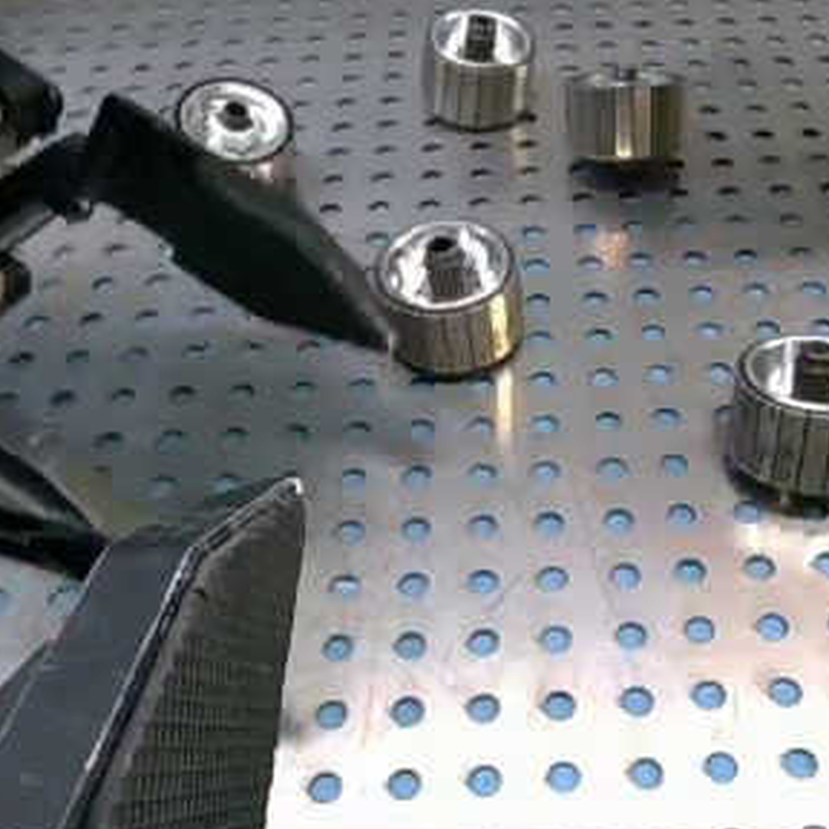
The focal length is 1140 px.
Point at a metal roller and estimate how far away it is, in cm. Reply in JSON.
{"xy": [810, 395], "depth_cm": 25.4}
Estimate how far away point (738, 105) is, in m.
0.370
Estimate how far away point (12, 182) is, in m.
0.219
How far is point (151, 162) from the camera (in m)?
0.236
